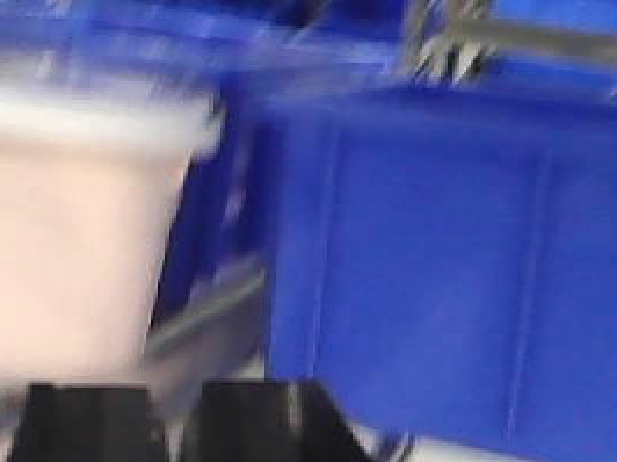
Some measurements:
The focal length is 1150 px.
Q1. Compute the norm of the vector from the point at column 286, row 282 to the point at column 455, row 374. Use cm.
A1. I'd say 10 cm.

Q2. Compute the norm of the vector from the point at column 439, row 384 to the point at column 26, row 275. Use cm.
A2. I'd say 22 cm.

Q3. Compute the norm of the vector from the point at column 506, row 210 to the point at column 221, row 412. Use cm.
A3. I'd say 47 cm.

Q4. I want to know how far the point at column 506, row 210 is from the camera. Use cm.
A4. Somewhere near 57 cm.

